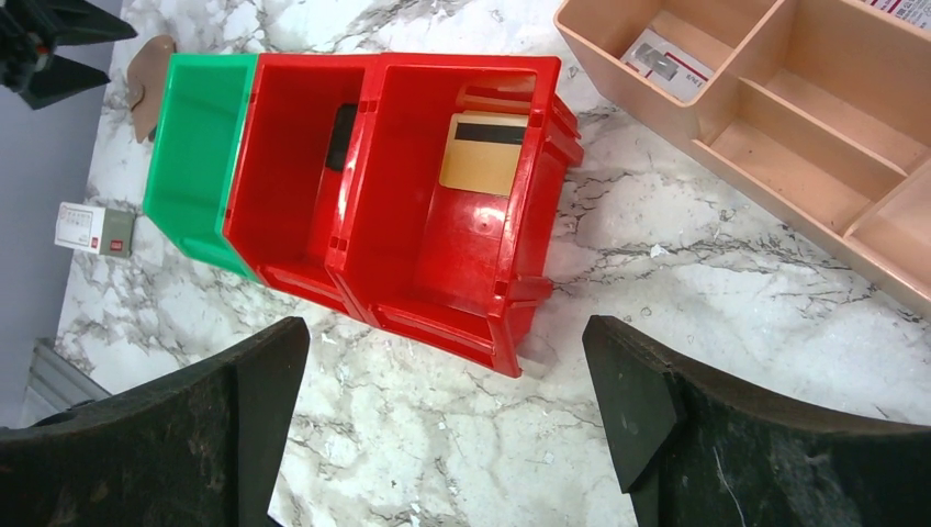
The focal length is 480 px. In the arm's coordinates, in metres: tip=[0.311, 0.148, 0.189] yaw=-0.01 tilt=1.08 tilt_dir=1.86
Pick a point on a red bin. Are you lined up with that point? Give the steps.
Red bin: at (428, 296)
Going straight down, the gripper lands at: (591, 325)
Error right in the image ≈ -0.121 m
Error up in the image ≈ 0.023 m
Image right, in the arm's axes = (cos(yaw), sin(yaw)) = (cos(-0.01), sin(-0.01)) = (1.000, -0.010)
Image up, in the arm's axes = (-sin(yaw), cos(yaw)) = (0.010, 1.000)
Move = error right · image right + error up · image up = -0.121 · (1.000, -0.010) + 0.023 · (0.010, 1.000) = (-0.121, 0.024) m
Target = tip + move = (0.311, 0.148) + (-0.121, 0.024) = (0.190, 0.172) m
Length of the move = √((-0.121)² + 0.024²) = 0.123 m
Lined up (within 0.02 m)? 0.123 ≥ 0.02, so no
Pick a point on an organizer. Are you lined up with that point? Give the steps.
Organizer: at (791, 122)
Going straight down, the gripper lands at: (591, 325)
Error right in the image ≈ 0.110 m
Error up in the image ≈ 0.092 m
Image right, in the arm's axes = (cos(yaw), sin(yaw)) = (cos(-0.01), sin(-0.01)) = (1.000, -0.010)
Image up, in the arm's axes = (-sin(yaw), cos(yaw)) = (0.010, 1.000)
Move = error right · image right + error up · image up = 0.110 · (1.000, -0.010) + 0.092 · (0.010, 1.000) = (0.111, 0.091) m
Target = tip + move = (0.311, 0.148) + (0.111, 0.091) = (0.422, 0.239) m
Length of the move = √(0.111² + 0.091²) = 0.144 m
Lined up (within 0.02 m)? 0.144 ≥ 0.02, so no
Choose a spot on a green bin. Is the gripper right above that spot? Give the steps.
Green bin: at (188, 176)
Going straight down, the gripper lands at: (591, 325)
Error right in the image ≈ -0.351 m
Error up in the image ≈ 0.139 m
Image right, in the arm's axes = (cos(yaw), sin(yaw)) = (cos(-0.01), sin(-0.01)) = (1.000, -0.010)
Image up, in the arm's axes = (-sin(yaw), cos(yaw)) = (0.010, 1.000)
Move = error right · image right + error up · image up = -0.351 · (1.000, -0.010) + 0.139 · (0.010, 1.000) = (-0.350, 0.143) m
Target = tip + move = (0.311, 0.148) + (-0.350, 0.143) = (-0.039, 0.291) m
Length of the move = √((-0.350)² + 0.143²) = 0.378 m
Lined up (within 0.02 m)? 0.378 ≥ 0.02, so no
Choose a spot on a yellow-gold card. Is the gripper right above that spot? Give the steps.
Yellow-gold card: at (484, 147)
Going straight down, the gripper lands at: (591, 325)
Error right in the image ≈ -0.067 m
Error up in the image ≈ 0.126 m
Image right, in the arm's axes = (cos(yaw), sin(yaw)) = (cos(-0.01), sin(-0.01)) = (1.000, -0.010)
Image up, in the arm's axes = (-sin(yaw), cos(yaw)) = (0.010, 1.000)
Move = error right · image right + error up · image up = -0.067 · (1.000, -0.010) + 0.126 · (0.010, 1.000) = (-0.066, 0.127) m
Target = tip + move = (0.311, 0.148) + (-0.066, 0.127) = (0.245, 0.275) m
Length of the move = √((-0.066)² + 0.127²) = 0.143 m
Lined up (within 0.02 m)? 0.143 ≥ 0.02, so no
